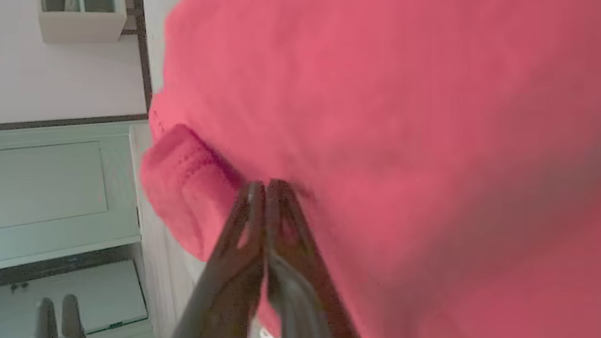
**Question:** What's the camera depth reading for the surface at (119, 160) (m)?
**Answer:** 2.79 m or so.

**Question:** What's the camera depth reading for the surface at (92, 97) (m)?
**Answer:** 2.01 m or so.

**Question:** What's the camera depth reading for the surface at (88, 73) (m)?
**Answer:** 2.00 m or so.

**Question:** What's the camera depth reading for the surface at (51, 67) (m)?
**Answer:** 1.91 m or so.

